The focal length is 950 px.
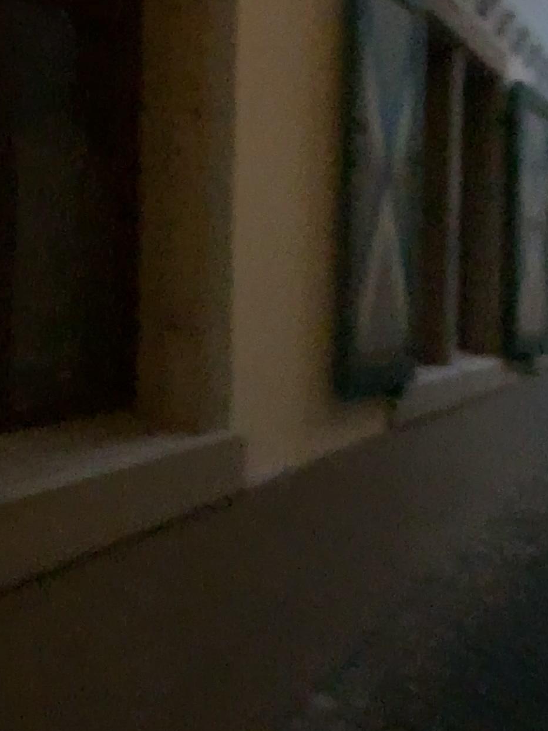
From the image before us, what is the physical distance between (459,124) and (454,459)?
1.57 metres

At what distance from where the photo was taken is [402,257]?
3546 mm

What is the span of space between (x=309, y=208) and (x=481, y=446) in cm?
228

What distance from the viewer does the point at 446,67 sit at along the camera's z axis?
423 cm

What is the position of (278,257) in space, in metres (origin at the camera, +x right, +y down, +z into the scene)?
(0.01, -0.32, 2.75)

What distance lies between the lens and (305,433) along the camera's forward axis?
298 centimetres

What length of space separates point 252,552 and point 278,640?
1.06 ft

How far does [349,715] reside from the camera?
2864mm

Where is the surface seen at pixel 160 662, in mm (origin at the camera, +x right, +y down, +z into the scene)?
(-260, 674, 2254)

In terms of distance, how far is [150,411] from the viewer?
244cm

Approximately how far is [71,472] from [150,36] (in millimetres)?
1147

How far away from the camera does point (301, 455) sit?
9.70ft

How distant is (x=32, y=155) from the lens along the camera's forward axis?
218 centimetres

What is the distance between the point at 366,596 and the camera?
11.3 feet

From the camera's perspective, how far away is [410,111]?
138 inches

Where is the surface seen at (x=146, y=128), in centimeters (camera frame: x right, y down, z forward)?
(-33, -61, 241)

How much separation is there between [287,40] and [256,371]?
3.19 feet

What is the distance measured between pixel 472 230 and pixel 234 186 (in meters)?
2.51
